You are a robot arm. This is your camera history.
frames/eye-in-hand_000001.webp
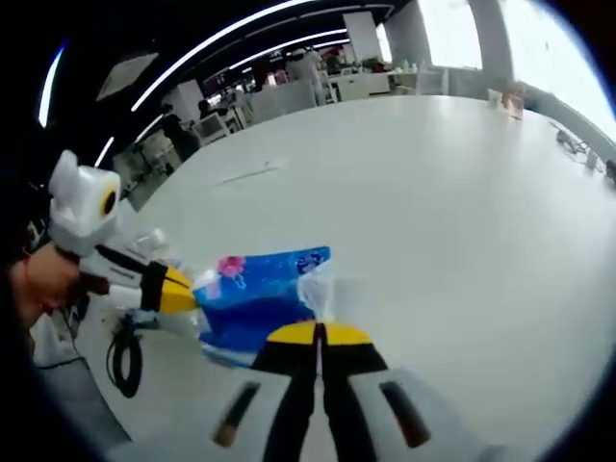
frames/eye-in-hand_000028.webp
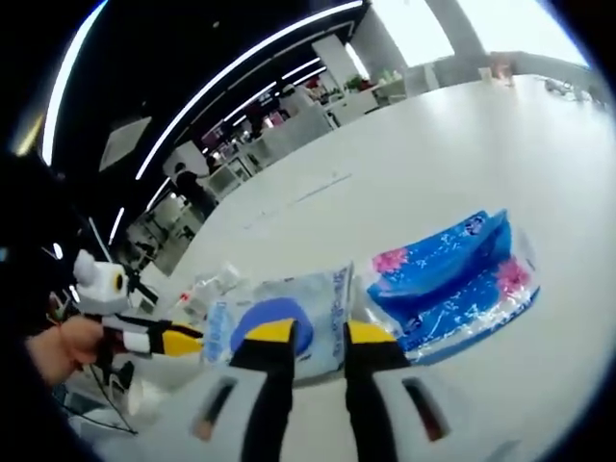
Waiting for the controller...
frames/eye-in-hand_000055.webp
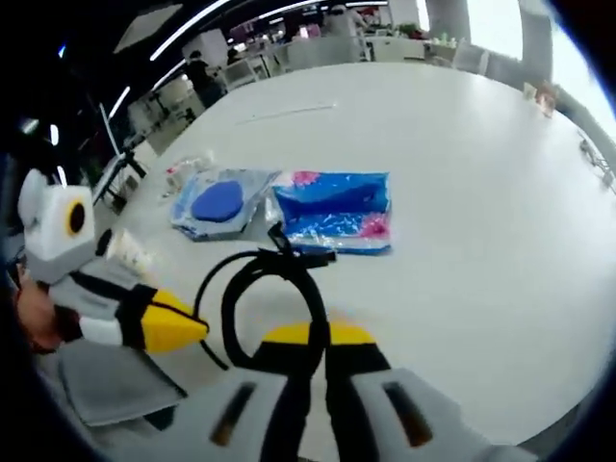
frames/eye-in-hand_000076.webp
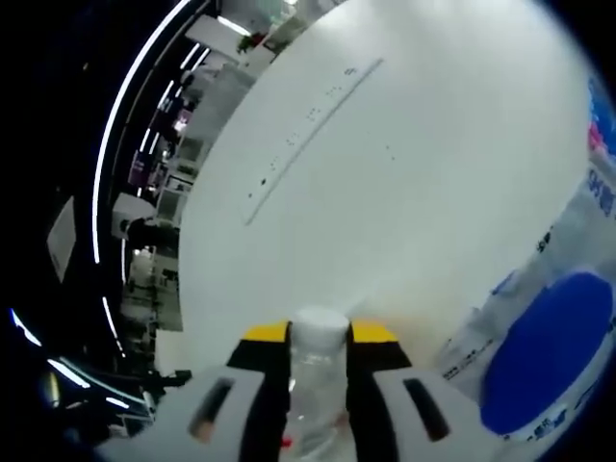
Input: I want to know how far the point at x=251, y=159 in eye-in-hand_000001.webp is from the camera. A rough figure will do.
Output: Approximately 19 in.
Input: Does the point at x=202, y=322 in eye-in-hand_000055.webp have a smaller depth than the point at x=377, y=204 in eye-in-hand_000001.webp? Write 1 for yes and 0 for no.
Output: 1
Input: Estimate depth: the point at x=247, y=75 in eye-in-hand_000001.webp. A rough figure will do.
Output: Approximately 113 in.
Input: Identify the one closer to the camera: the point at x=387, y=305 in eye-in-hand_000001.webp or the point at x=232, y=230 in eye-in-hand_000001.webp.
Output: The point at x=387, y=305 in eye-in-hand_000001.webp.
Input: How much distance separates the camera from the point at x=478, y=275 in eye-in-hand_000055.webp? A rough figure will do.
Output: Approximately 6 in.
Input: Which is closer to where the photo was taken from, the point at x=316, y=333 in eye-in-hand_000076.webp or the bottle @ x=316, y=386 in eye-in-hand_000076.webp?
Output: The point at x=316, y=333 in eye-in-hand_000076.webp.
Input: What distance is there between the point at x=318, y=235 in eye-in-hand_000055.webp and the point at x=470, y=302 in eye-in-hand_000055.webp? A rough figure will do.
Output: Approximately 7 in.
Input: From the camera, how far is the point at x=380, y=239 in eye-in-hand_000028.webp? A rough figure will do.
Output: Approximately 9 in.
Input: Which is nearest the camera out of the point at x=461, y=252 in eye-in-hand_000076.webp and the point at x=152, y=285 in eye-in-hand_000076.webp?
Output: The point at x=461, y=252 in eye-in-hand_000076.webp.
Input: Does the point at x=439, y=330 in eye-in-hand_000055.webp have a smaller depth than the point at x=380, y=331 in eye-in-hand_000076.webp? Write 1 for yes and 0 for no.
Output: 0
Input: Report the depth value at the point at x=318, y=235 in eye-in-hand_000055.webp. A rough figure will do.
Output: Approximately 8 in.
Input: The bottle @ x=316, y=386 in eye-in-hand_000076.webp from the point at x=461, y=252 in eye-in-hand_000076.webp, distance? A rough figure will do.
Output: Approximately 6 in.
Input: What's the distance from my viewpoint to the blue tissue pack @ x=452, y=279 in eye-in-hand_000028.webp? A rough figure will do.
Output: Approximately 5 in.
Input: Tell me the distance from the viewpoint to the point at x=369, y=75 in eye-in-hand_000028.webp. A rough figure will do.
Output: Approximately 153 in.
